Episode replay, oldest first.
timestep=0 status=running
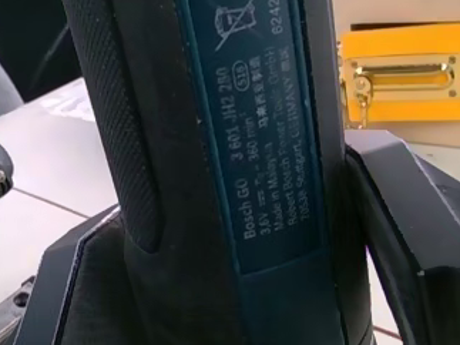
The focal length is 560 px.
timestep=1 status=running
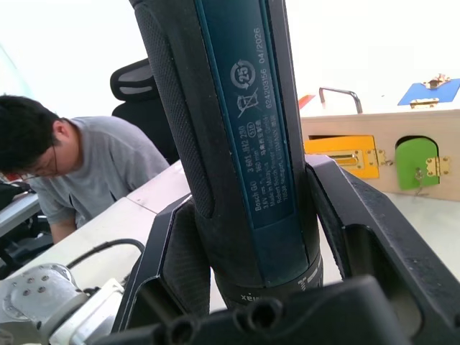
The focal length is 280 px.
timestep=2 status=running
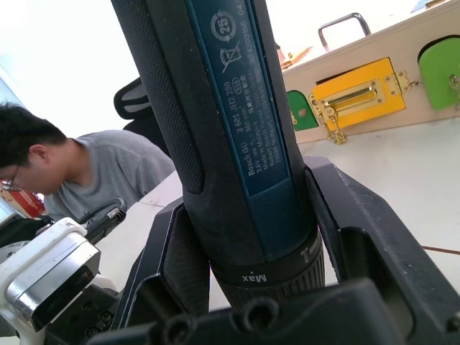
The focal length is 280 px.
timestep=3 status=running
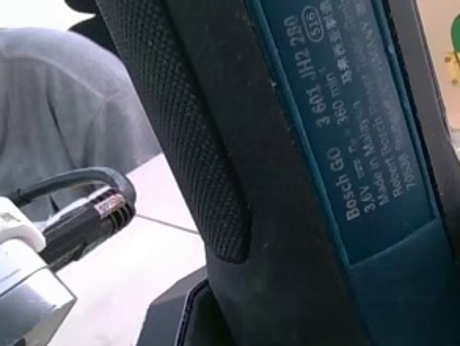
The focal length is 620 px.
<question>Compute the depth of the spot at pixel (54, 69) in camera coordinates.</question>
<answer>895 millimetres.</answer>
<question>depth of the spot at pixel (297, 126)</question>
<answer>62 millimetres.</answer>
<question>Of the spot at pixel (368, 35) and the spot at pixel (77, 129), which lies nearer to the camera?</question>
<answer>The spot at pixel (368, 35).</answer>
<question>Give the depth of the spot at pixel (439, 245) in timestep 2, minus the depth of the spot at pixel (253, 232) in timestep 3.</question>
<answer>154 millimetres.</answer>
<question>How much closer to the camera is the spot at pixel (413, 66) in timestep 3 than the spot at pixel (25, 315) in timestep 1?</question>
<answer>157 millimetres.</answer>
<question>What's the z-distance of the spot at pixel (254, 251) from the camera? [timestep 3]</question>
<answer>68 millimetres.</answer>
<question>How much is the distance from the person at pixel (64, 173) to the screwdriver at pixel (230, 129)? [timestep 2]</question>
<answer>925 millimetres.</answer>
